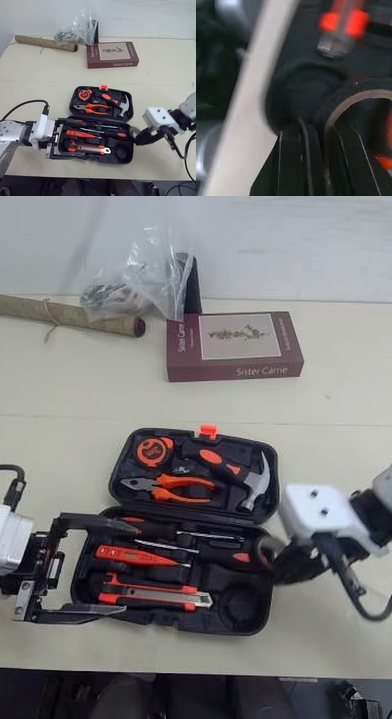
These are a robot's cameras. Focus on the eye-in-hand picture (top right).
Verify: point (258, 51) has smaller depth from the camera than point (366, 34). Yes or no?
Answer:
no
Verify: point (296, 180) has smaller depth from the camera than point (209, 187). Yes or no?
Answer:
yes
Verify: point (337, 134) has smaller depth from the camera than point (352, 34). Yes or no?
Answer:
yes
Straight-line distance, point (209, 187) to point (352, 34)? (in cm)
Answer:
16.0 centimeters
How far is point (366, 34) located from point (296, 180)? (in cm)
Answer:
14.3 centimeters
Say the depth of point (328, 27). (in cm)
Answer:
17.7 centimeters
